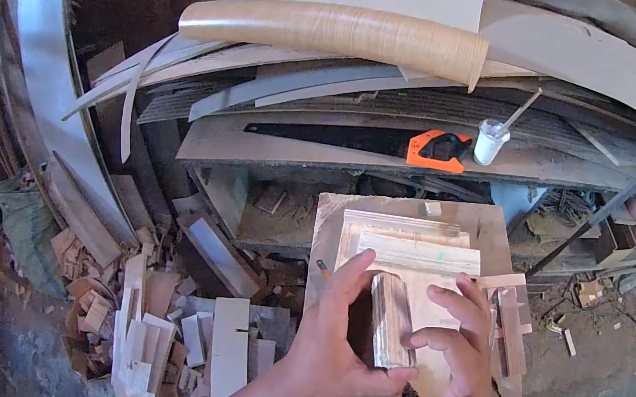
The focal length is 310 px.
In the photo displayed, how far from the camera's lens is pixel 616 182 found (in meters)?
0.550

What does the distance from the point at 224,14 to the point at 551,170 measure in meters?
0.804

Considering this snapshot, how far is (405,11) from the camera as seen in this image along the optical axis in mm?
491

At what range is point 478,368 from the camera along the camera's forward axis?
19.4cm

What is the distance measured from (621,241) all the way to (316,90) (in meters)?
1.341

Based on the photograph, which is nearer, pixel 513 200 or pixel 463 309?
pixel 463 309

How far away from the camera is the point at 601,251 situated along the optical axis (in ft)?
2.876

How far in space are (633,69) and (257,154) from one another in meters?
0.945

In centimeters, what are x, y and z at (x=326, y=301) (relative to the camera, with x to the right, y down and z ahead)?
(0.5, 8.0, 22.9)

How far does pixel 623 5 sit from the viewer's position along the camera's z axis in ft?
1.377

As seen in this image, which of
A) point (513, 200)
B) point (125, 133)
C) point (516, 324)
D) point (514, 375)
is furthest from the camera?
point (513, 200)

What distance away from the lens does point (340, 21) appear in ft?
1.255

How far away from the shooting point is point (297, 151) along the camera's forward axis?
2.259ft

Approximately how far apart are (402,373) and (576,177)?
0.746 m

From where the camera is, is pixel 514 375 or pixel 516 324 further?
pixel 516 324

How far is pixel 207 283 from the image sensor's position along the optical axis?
4.572ft

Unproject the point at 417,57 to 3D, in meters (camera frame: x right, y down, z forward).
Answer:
(0.125, -0.192, 0.364)

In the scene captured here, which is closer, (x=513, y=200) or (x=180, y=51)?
(x=180, y=51)

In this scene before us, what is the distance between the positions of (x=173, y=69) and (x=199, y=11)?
0.419 ft

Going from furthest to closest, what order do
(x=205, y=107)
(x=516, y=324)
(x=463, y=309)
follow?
1. (x=205, y=107)
2. (x=516, y=324)
3. (x=463, y=309)

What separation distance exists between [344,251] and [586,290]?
174.2cm

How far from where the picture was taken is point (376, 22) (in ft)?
1.207

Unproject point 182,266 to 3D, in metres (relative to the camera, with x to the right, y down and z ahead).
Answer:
(-0.722, 0.340, 1.465)
